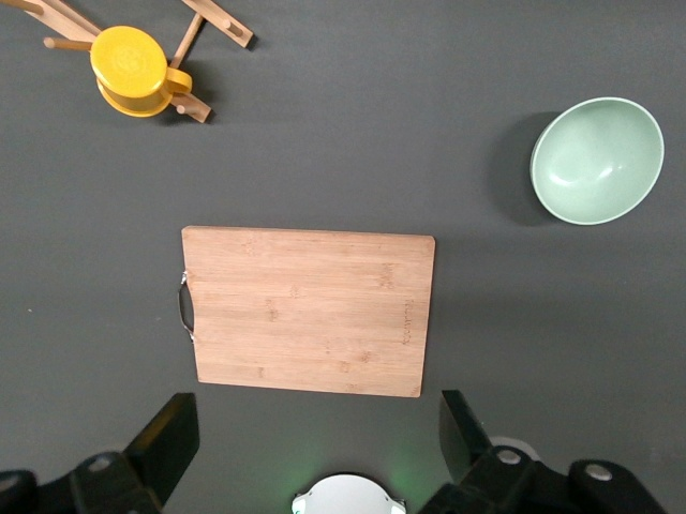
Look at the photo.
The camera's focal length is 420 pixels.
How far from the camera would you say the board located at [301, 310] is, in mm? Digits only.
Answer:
569
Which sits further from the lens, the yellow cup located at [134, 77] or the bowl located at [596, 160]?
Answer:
bowl
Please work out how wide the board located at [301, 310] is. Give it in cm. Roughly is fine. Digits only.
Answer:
33
